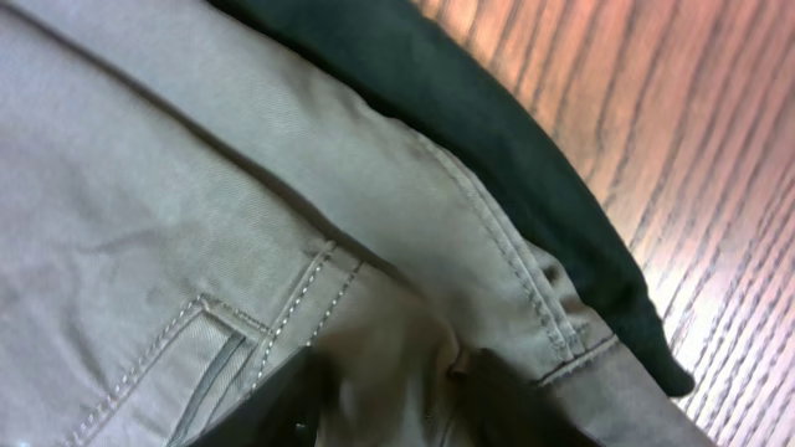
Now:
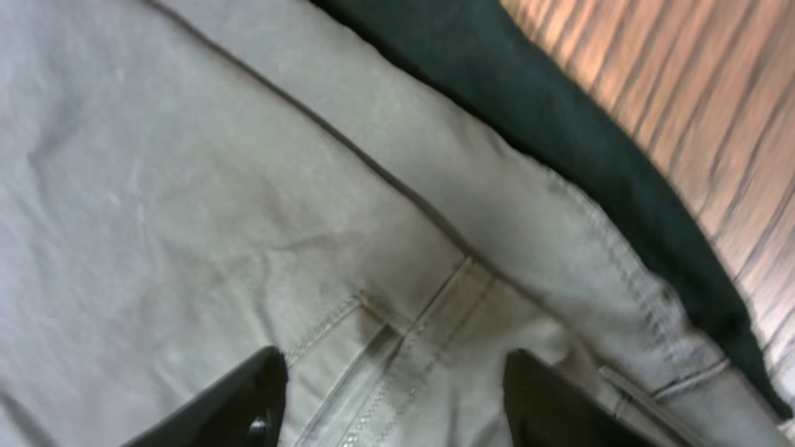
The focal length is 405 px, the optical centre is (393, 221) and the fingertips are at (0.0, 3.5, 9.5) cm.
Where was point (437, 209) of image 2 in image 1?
[287, 183]
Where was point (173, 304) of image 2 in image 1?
out of view
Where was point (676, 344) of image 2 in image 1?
[561, 324]
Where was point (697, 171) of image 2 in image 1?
[583, 131]
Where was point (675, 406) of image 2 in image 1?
[565, 390]
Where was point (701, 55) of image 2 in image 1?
[576, 2]
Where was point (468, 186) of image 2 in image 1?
[318, 154]
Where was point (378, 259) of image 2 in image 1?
[219, 252]
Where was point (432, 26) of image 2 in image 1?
out of view
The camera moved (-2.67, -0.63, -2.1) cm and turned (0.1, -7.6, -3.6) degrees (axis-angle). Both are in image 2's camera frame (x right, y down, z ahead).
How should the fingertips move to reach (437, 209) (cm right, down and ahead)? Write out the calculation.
In image 1: (287, 183)
Lens distortion: small
Without the rotation = (287, 183) rotated by (-0.1, 7.6, 3.6) degrees = (345, 180)
Shift in x = 345 - 437 = -92 px
Pixels from centre = 345 - 393 = -48 px
Depth = (focal length * move right - pixels from centre * move ahead) / shift = (405 * (-2.67) - (-48) * (-2.1)) / (-92) = (-1081.35 - 100.8) / (-92) = -1182.15 / (-92) = 12.8 cm
Right of the camera = (x - centre x) * depth / focal length = (437 - 393) * 12.8 / 405 = 1.4 cm
Down from the camera = (y - centre y) * depth / focal length = (209 - 221) * 12.8 / 405 = -0.4 cm
From the fingertips = (right, down, depth) - fingertips = (1.4, -0.4, 12.8) - (0.0, 3.5, 9.5) = (1.4, -3.9, 3.3) cm
If I closed now, would that point be between the fingertips? no
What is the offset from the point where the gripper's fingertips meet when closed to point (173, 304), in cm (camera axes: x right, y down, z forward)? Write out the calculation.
In image 1: out of view, so can't triangulate
Depth by eye: about 14.8 cm
Right of the camera: about -8.2 cm
Down from the camera: about 3.1 cm
From the fingertips = (right, down, depth) - fingertips = (-8.2, 3.1, 14.8) - (0.0, 3.5, 9.5) = (-8.2, -0.4, 5.3) cm
If I closed now, would that point be between the fingertips? no
